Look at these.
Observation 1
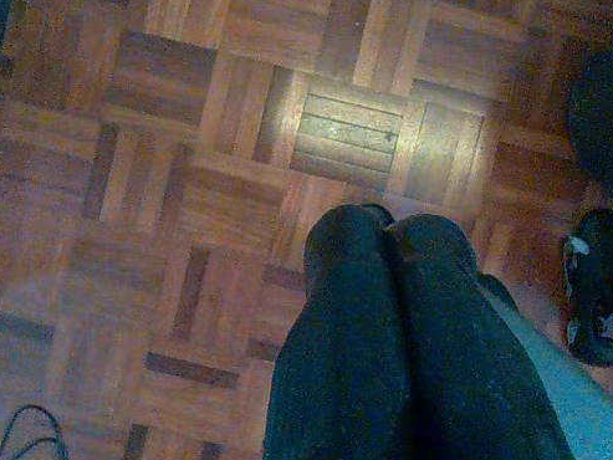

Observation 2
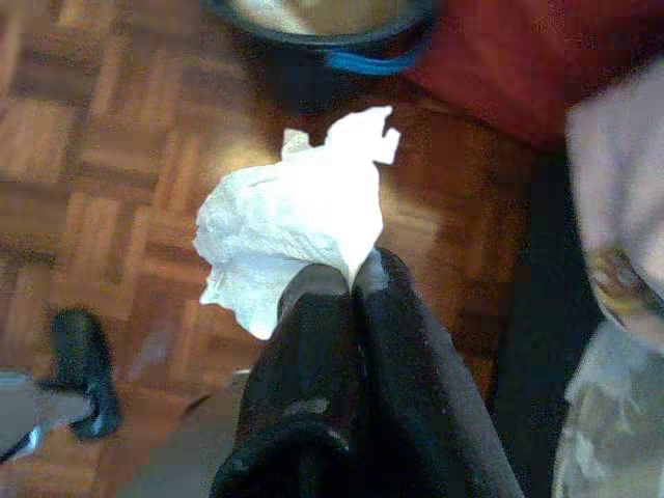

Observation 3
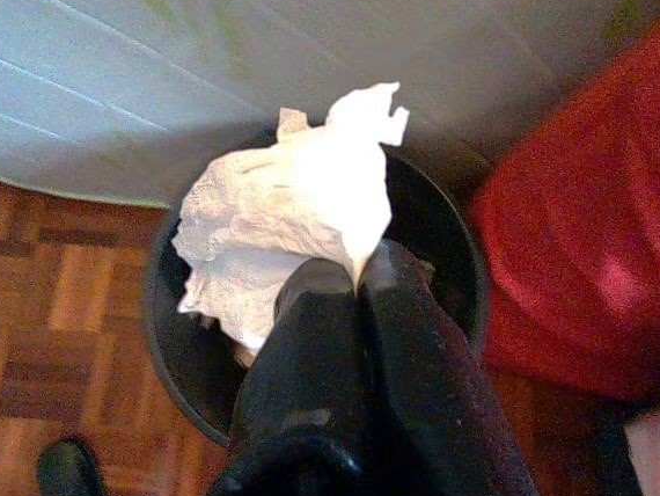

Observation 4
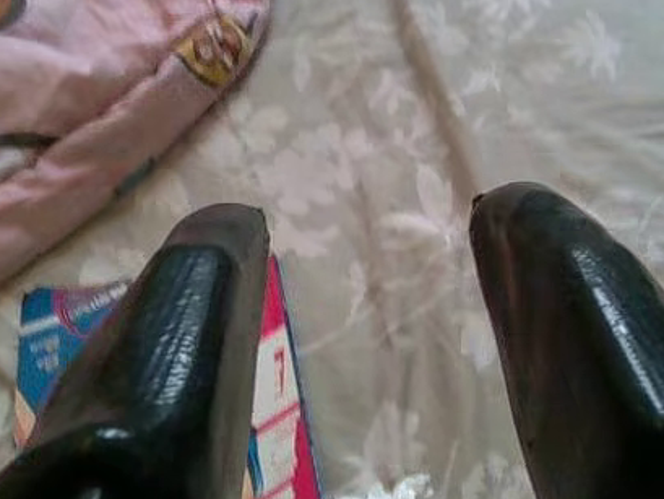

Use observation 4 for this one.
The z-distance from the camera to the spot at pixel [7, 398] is 0.362 meters.
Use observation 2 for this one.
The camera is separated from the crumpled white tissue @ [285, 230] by 0.090 meters.
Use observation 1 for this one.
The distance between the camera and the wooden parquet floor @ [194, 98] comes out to 0.642 meters.
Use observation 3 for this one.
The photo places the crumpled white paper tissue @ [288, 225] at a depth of 0.095 meters.
